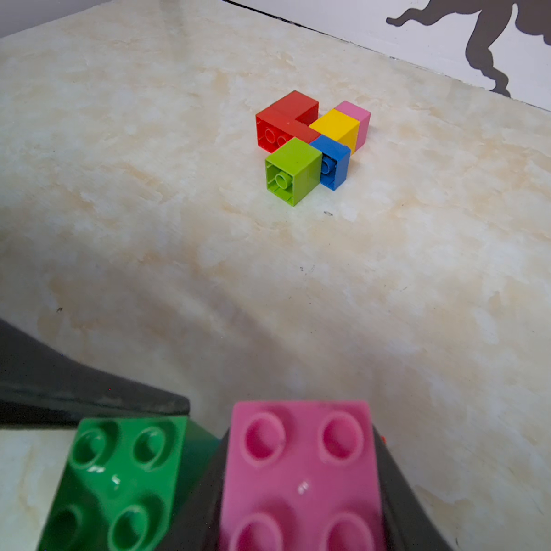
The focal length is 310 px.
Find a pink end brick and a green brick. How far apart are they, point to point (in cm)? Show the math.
Pink end brick: pixel (302, 490), depth ≈ 6.1 cm
Green brick: pixel (293, 165), depth ≈ 25.0 cm
Offset in the image plane ≈ 11.7 cm
Depth offset = 25.0 − 6.1 = 18.9 cm
Distance = √(offset in the image plane² + depth offset²) = √(11.7² + 18.9²) = 22.2 cm
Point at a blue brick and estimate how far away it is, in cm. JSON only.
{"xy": [335, 152], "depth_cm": 26.3}
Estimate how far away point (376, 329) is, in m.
0.21
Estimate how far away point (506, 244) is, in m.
0.25
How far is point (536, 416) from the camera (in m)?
0.18
